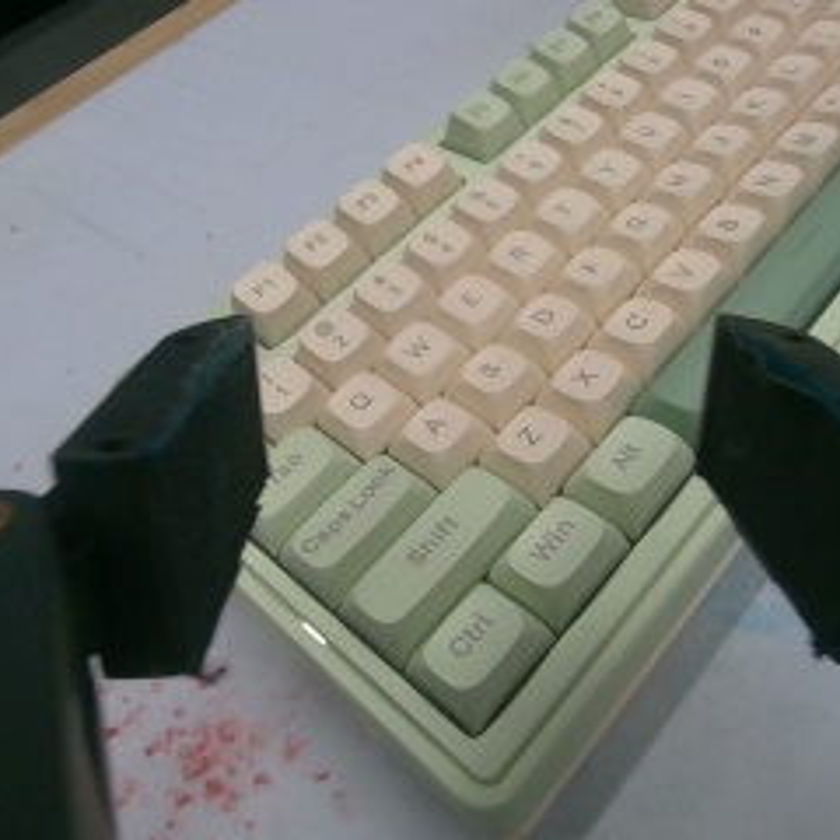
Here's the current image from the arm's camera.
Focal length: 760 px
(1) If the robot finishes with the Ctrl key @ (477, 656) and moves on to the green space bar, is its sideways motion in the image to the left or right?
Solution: Right.
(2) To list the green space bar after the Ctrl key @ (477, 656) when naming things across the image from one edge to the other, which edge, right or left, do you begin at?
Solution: Left.
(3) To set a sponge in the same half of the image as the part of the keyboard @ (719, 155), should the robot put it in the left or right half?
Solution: Right.
